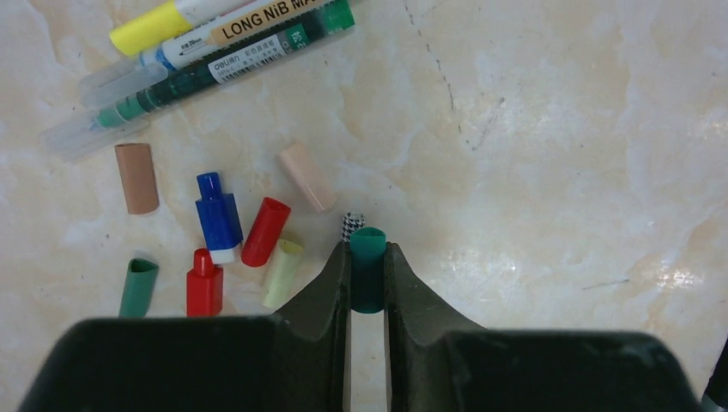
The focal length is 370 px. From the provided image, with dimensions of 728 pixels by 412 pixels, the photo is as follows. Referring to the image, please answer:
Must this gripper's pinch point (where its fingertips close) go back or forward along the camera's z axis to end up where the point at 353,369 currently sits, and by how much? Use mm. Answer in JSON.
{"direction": "forward", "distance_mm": 40}

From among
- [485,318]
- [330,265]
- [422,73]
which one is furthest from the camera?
[485,318]

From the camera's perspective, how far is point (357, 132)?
155 mm

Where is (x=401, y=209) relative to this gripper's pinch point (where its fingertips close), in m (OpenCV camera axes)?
(0.014, -0.018, 0.014)

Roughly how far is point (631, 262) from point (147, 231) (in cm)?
22.2

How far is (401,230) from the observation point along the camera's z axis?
0.166m

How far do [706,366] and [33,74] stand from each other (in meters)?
0.332

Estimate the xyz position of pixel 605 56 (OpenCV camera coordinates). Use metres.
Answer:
(0.090, -0.057, 0.139)

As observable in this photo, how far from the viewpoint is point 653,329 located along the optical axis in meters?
0.171

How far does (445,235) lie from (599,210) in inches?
2.58

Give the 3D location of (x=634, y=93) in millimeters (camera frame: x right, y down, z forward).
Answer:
(103, -44, 142)

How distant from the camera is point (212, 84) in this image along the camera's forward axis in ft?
0.483

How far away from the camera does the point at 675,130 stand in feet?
0.476

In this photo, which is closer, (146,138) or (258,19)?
(258,19)

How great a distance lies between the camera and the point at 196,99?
15.6cm

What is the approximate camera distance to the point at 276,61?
0.149 meters

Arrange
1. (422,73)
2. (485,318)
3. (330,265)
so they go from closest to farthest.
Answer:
(330,265)
(422,73)
(485,318)

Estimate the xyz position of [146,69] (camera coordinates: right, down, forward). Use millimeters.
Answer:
(-87, -53, 144)

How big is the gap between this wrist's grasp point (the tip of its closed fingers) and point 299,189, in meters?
0.039

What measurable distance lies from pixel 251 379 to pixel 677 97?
0.179 m

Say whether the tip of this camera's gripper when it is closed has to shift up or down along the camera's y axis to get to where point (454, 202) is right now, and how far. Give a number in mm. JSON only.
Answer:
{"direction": "up", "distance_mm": 21}

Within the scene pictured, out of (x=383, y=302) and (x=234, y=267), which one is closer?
(x=383, y=302)

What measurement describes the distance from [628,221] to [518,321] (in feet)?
0.215

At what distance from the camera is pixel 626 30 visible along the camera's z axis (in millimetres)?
136

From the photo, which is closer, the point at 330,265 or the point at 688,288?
the point at 330,265

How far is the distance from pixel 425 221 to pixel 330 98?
66mm

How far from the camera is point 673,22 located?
13.5cm
